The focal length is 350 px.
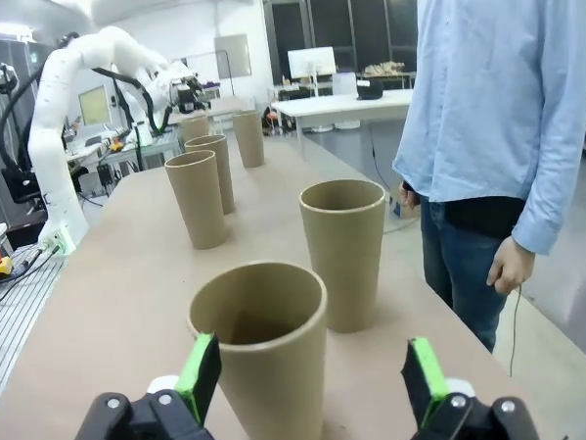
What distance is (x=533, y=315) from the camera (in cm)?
142.9

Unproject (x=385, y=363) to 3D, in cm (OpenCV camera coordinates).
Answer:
(9.9, 15.1, 34.3)

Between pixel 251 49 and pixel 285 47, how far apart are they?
24.39 inches

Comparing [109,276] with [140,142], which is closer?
[109,276]

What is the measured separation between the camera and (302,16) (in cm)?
551.4

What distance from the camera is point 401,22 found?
6.006 m

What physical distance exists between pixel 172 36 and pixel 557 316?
235.43 inches

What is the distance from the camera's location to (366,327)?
39.2cm

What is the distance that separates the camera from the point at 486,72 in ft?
1.673

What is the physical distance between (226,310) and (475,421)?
197 mm

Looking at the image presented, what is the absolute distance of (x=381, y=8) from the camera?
18.974 ft

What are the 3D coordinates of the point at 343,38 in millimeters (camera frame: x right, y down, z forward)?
(948, -3365, 5881)

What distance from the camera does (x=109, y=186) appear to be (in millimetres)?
2401

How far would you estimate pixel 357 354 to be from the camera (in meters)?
0.360

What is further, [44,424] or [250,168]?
[250,168]

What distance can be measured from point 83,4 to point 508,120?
16.843 feet

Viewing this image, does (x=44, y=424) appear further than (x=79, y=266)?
No

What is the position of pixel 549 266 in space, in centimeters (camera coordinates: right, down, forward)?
(158.6, 26.9, 174.9)

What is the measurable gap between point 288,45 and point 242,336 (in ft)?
20.629

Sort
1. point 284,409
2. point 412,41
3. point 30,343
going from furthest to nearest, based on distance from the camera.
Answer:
point 412,41, point 30,343, point 284,409

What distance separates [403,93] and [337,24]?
13.994 feet

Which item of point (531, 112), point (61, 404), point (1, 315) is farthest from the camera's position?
point (1, 315)

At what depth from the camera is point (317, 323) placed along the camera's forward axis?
193 mm
